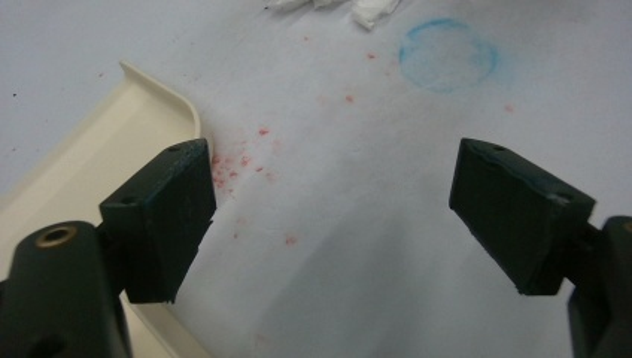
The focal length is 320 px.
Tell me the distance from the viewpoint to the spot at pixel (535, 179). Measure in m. 0.07
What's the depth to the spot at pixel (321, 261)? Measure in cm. 13
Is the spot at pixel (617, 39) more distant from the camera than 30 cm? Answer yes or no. no
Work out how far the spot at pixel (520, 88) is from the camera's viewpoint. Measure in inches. 6
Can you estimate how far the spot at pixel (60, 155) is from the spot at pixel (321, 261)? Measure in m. 0.16
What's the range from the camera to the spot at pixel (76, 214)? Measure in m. 0.16
